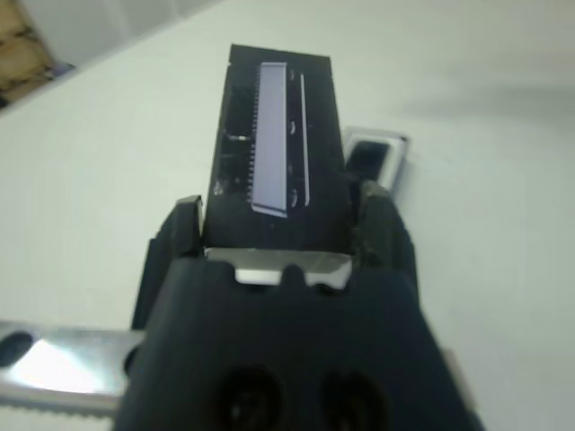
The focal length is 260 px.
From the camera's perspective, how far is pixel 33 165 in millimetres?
292

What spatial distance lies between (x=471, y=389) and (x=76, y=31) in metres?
2.79

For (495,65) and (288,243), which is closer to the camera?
(288,243)

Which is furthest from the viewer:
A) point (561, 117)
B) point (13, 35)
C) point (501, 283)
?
point (13, 35)

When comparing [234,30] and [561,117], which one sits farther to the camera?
[234,30]

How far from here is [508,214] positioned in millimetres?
175

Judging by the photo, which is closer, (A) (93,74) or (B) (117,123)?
(B) (117,123)

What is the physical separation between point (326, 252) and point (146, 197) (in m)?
0.19

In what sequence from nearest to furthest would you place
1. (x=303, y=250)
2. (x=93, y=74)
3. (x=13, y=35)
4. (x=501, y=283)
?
(x=303, y=250)
(x=501, y=283)
(x=93, y=74)
(x=13, y=35)

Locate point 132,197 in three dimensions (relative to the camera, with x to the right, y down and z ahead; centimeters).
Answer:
(-12.4, -1.8, 23.6)

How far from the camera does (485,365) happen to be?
125 millimetres

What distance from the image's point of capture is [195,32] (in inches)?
20.95

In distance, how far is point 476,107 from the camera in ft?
0.83

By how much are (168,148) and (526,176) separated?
312 mm

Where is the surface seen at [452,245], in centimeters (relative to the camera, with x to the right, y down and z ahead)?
(11.3, 1.8, 16.6)

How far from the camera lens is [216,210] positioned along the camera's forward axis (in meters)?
0.09

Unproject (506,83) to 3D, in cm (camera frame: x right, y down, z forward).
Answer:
(24.9, -14.2, 27.5)

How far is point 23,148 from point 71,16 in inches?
92.41

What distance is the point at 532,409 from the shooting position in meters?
0.11

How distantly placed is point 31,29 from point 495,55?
267.6 cm

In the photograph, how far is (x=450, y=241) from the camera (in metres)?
0.17

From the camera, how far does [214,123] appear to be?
299 mm

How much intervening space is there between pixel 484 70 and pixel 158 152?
0.38 metres
